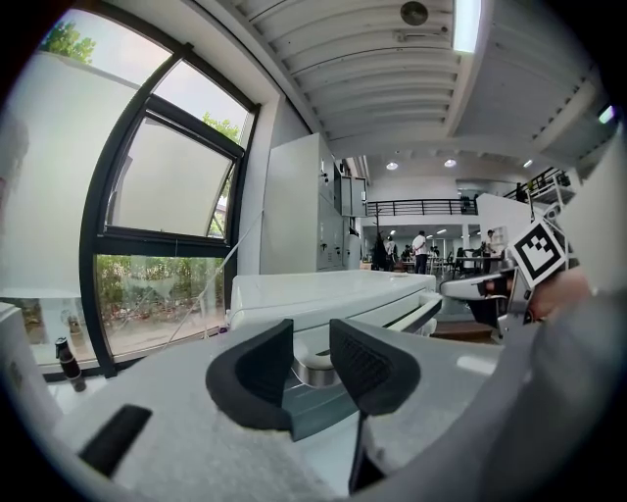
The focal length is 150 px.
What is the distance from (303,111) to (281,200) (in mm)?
1423

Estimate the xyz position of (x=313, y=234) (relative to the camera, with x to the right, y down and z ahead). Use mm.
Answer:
(1, -70, 807)

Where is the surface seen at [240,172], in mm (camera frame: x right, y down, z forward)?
(-613, -632, 1086)

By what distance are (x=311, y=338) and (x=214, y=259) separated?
117.3 centimetres

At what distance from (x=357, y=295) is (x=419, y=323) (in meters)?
0.088

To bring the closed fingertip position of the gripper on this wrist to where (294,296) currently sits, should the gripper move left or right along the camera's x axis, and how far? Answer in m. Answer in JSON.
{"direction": "left", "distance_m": 0.030}

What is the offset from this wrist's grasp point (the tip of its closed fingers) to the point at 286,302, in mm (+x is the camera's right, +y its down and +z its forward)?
(-36, 3, 35)

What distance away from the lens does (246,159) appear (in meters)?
1.099

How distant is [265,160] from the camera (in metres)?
1.022

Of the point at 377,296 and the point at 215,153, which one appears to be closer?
the point at 377,296

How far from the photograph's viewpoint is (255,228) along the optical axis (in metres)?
1.006

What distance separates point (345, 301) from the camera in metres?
0.157

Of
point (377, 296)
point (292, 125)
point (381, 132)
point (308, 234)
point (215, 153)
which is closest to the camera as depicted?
point (377, 296)

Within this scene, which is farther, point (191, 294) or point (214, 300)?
point (214, 300)

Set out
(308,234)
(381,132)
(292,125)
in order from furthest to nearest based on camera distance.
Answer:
(381,132)
(292,125)
(308,234)

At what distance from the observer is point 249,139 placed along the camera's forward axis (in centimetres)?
110.0

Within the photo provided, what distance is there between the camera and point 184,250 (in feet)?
2.404

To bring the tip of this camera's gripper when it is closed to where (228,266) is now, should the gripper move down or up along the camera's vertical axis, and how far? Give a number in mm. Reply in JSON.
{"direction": "down", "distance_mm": 92}

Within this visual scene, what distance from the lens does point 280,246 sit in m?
0.900

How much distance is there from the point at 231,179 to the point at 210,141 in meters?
0.348

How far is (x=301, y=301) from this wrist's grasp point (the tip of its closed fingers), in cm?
4.4

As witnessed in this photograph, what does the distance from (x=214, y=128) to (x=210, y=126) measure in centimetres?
3.7

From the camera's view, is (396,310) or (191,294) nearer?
(396,310)

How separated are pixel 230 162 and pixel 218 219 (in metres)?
0.505

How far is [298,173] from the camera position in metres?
0.882

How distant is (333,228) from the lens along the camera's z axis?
1078 mm

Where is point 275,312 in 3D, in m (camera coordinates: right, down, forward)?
(-0.035, 0.060, 0.127)
